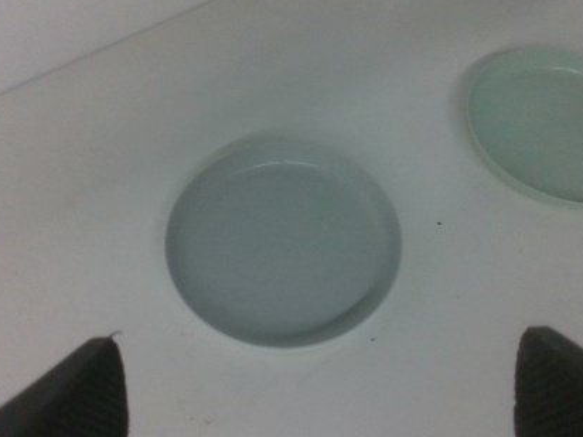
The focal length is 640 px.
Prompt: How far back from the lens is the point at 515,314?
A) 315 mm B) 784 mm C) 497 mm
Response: C)

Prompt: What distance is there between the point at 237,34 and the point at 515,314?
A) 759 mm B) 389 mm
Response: B)

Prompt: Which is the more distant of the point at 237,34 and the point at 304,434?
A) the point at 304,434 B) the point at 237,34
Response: B)

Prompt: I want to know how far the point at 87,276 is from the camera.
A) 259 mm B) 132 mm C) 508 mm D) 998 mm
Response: C)

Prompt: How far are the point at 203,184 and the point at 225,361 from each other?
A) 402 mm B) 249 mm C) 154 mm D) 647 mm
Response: C)

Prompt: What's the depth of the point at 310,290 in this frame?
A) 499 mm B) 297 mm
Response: A)

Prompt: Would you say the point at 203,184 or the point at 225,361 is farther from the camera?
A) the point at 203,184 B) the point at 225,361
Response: A)

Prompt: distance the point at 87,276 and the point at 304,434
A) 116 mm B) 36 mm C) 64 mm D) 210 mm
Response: D)

